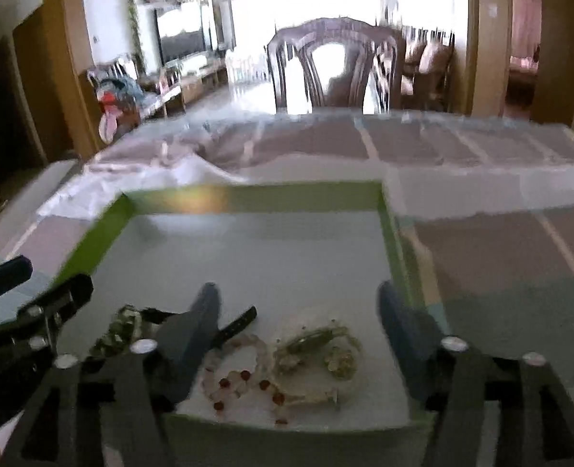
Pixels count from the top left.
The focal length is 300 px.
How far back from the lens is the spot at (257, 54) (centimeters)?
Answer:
Close to 409.3 cm.
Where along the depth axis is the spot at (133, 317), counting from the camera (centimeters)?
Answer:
Its depth is about 21.4 cm.
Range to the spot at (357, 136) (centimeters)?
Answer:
Depth: 50.7 cm.
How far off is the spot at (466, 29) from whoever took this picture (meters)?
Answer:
Looks like 1.402 m.
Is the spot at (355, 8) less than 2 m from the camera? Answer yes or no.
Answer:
no
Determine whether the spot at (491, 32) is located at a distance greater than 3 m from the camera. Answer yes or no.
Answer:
no
